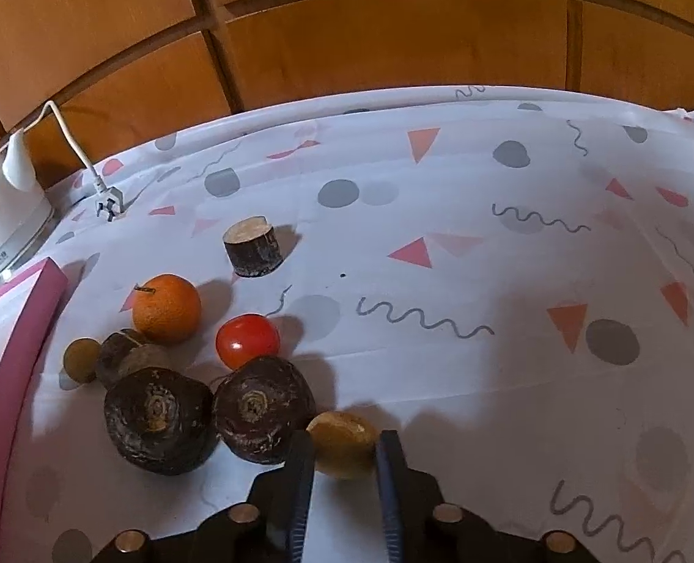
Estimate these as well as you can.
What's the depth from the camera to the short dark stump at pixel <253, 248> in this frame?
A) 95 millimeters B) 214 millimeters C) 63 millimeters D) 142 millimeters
B) 214 millimeters
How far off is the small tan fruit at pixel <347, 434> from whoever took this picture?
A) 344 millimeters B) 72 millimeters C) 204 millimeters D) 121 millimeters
D) 121 millimeters
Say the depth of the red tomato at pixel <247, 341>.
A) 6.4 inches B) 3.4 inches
A) 6.4 inches
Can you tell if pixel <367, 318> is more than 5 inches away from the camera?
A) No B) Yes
B) Yes
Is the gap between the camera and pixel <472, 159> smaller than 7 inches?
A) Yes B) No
B) No
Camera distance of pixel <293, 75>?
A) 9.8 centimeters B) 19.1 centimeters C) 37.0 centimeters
C) 37.0 centimeters
